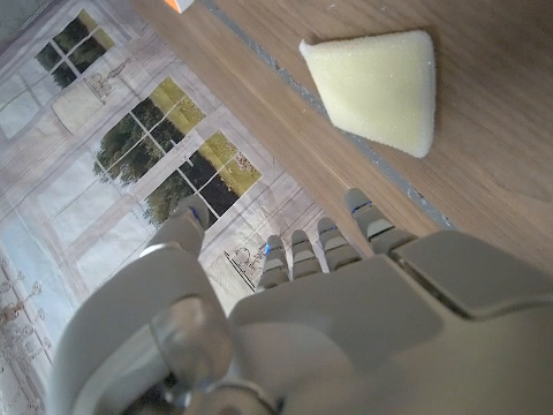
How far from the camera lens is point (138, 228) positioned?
0.523 meters

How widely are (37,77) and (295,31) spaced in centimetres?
79.2

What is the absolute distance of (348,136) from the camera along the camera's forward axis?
287 mm

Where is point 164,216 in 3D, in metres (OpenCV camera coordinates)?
(-0.244, 0.017, 0.530)

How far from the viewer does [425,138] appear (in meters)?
0.193

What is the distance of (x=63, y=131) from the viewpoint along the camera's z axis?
0.592m

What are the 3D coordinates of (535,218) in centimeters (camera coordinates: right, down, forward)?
(16.6, 0.7, 18.5)

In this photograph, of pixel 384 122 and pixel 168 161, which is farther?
pixel 168 161

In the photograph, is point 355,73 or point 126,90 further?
point 126,90

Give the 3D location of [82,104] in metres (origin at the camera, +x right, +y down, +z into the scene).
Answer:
(-0.493, -0.240, 0.608)

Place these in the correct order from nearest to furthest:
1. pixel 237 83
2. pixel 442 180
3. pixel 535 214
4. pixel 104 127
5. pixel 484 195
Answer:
pixel 535 214 < pixel 484 195 < pixel 442 180 < pixel 237 83 < pixel 104 127

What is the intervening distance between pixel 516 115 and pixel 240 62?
0.326m

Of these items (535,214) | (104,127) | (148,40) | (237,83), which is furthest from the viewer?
(148,40)

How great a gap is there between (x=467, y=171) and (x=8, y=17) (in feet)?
3.749

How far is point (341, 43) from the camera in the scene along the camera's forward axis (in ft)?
0.631

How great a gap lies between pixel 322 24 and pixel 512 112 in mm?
138

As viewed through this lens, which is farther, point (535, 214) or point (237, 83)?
point (237, 83)

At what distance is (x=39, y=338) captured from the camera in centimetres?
47.8

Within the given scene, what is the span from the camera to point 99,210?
0.537 m

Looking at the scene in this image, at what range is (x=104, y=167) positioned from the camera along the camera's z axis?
56.4 cm

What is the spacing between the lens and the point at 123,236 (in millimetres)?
519

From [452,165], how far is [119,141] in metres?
0.639

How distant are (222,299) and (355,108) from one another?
39.5cm
